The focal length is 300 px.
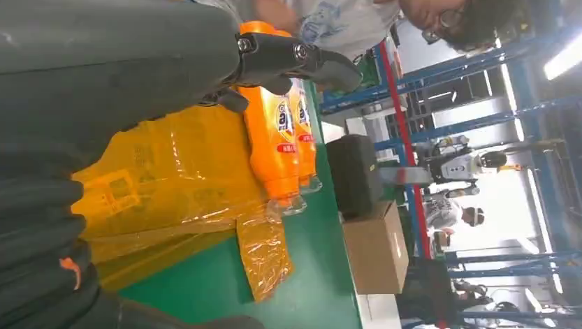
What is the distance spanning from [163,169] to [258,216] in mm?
188

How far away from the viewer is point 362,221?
811mm

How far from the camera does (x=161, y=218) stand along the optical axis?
0.30m

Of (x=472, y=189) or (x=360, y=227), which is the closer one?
(x=360, y=227)

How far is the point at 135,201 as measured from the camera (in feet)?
0.92

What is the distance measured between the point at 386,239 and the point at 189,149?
613 mm

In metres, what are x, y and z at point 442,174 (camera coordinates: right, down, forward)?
(1.486, 0.097, 2.894)

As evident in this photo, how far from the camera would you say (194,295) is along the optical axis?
1.094 feet

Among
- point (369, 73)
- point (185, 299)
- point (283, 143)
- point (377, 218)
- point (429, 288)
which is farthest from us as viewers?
point (369, 73)

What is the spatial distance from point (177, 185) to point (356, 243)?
0.61 m

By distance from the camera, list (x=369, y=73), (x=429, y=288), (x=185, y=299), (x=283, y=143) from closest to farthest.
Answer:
1. (x=185, y=299)
2. (x=283, y=143)
3. (x=429, y=288)
4. (x=369, y=73)

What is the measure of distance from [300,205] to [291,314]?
0.19m

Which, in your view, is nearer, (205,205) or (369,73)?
(205,205)

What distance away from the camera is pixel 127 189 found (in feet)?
0.90

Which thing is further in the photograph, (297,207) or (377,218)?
(377,218)

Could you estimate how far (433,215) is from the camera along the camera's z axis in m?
3.09

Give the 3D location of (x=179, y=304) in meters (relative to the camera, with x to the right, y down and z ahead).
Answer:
(-0.118, 0.148, 0.314)

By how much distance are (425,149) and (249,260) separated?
302.0 cm

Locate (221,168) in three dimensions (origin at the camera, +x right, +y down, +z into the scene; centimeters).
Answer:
(-9.4, 0.6, 40.7)

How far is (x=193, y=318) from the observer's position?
325 millimetres

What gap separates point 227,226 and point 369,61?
2.54m

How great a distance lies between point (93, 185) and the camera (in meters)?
0.25

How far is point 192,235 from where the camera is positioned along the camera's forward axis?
0.34m
